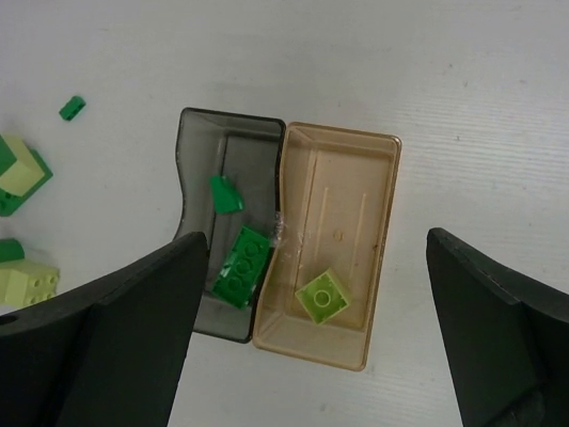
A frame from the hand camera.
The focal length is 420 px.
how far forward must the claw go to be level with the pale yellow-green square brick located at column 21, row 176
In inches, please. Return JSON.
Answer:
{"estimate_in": 6.6}
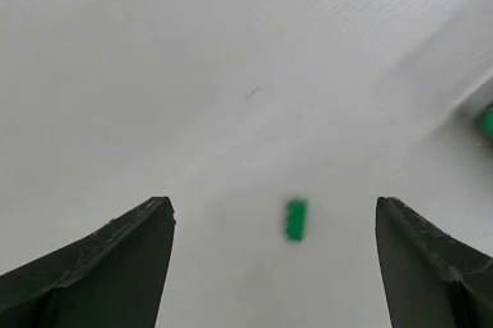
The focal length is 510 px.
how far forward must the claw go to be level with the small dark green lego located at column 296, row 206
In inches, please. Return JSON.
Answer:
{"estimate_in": 3.3}
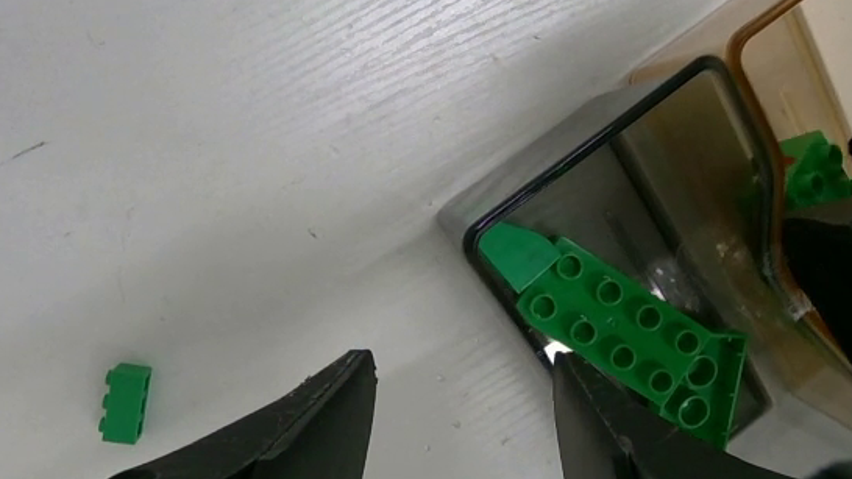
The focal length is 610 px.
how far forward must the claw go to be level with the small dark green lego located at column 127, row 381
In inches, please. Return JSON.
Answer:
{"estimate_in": 0.6}
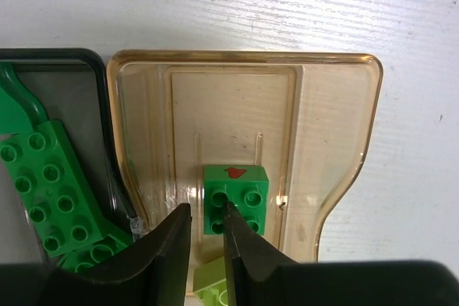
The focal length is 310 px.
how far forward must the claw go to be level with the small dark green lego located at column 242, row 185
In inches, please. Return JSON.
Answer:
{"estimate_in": 0.3}
